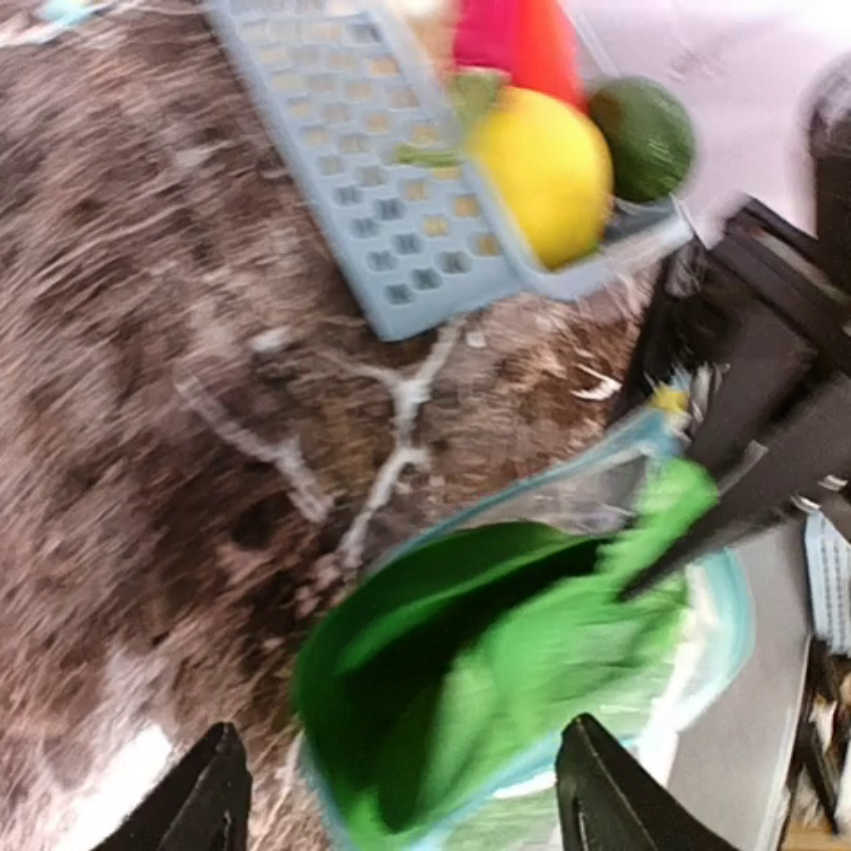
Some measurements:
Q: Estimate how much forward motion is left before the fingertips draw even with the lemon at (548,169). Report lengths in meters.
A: 0.147
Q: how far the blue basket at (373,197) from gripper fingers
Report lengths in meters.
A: 0.188
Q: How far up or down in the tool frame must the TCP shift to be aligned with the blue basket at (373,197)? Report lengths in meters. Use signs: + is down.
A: -0.078
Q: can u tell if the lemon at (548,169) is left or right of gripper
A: right
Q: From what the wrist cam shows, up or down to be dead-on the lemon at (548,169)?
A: up
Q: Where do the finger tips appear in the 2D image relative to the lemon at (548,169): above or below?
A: below
